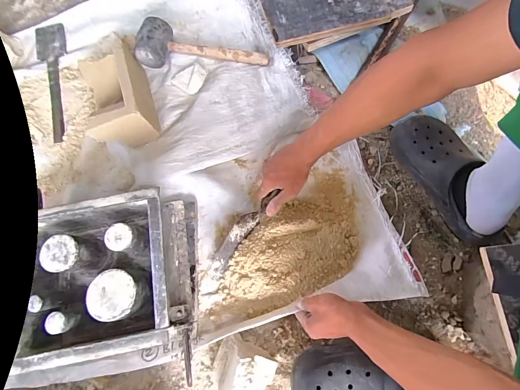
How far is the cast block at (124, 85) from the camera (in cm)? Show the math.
Opposite edges: (116, 35), (143, 145)
Real size parallel to the image plane ≈ 22.9 cm
Apparent size = √((143 - 116)² + (145 - 35)²) = 113 px
Focal length ≈ 310 px
Depth = focal length · real size / apparent size = 310 · 22.9 / 113 = 62.8 cm
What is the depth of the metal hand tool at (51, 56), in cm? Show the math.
Opposite edges: (50, 25), (58, 143)
Real size parallel to the image plane ≈ 26.0 cm
Apparent size = √((58 - 50)² + (143 - 25)²) = 118 px
Depth = focal length · real size / apparent size = 310 · 26.0 / 118 = 68.3 cm
